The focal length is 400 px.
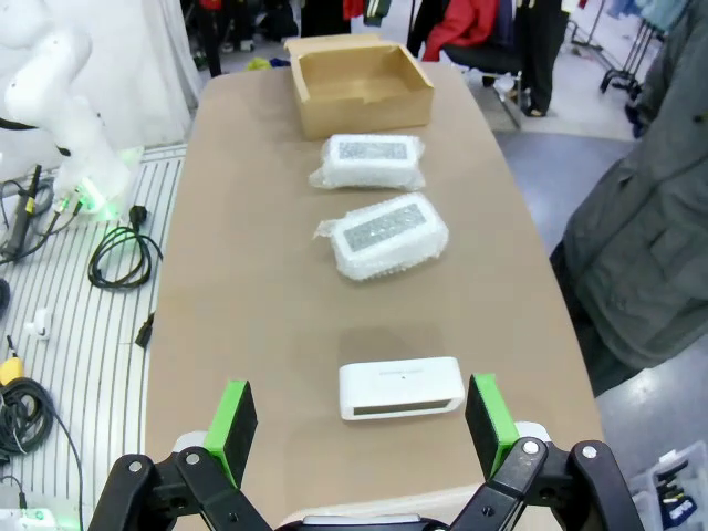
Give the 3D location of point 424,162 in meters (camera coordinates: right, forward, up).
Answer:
(0.123, 0.690, 0.200)

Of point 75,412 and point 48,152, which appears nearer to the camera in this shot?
point 75,412

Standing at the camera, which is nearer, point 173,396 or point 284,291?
point 173,396

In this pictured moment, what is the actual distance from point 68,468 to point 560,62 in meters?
3.82

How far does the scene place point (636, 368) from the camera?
620 mm

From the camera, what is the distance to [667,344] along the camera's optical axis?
0.54 m

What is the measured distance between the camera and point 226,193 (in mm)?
645

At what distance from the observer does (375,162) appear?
610mm

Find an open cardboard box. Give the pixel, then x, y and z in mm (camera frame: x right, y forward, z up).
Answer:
[362, 82], at (16, 819, 422)

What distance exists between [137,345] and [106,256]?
0.24 metres

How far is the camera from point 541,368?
0.49 meters

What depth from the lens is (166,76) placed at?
163.8cm

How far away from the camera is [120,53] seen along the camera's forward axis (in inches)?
55.36

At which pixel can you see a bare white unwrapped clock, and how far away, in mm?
[399, 387], 412 mm

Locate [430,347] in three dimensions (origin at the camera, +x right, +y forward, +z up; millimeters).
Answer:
(98, 511, -95)

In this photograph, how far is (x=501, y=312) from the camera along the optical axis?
53.8 cm

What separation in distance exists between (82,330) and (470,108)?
90.7cm

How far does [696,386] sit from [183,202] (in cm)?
212.3

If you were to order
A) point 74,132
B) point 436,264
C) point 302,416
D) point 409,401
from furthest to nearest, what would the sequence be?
point 74,132 > point 436,264 > point 302,416 > point 409,401
